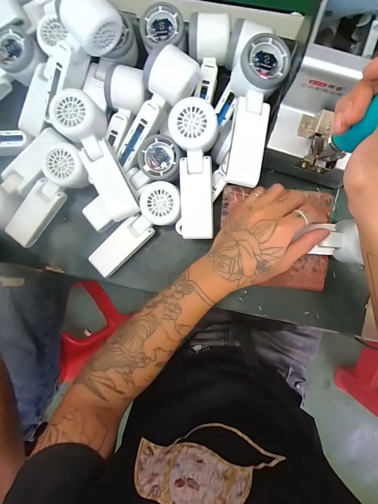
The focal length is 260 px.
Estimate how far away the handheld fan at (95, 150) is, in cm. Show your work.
Edges: (61, 90), (138, 213)
True size ≈ 19.2 cm
Size in pixels = √((138 − 61)² + (213 − 90)²) = 145 px
Distance = focal length × true size ÷ size in pixels = 260 × 19.2 ÷ 145 = 34.4 cm
